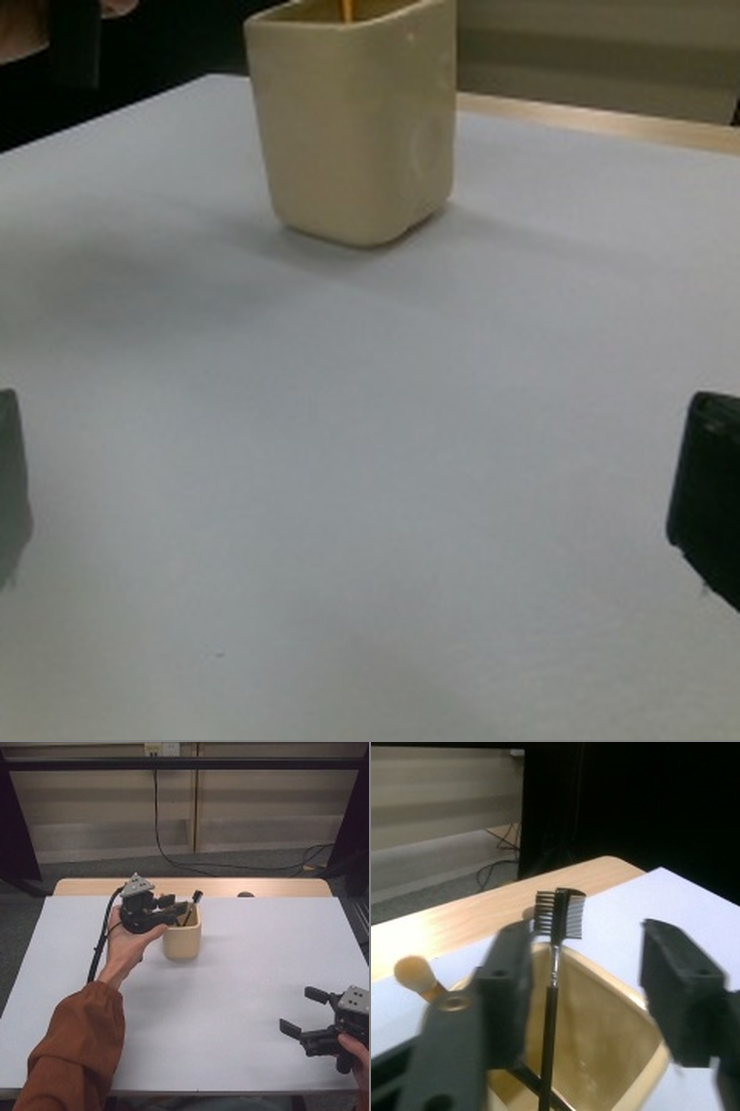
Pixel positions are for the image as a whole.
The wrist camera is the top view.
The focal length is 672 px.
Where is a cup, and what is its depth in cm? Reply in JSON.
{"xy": [358, 124], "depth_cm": 30.5}
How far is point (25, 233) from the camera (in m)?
0.43
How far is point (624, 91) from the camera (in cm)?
136.1
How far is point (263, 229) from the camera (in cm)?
38.7
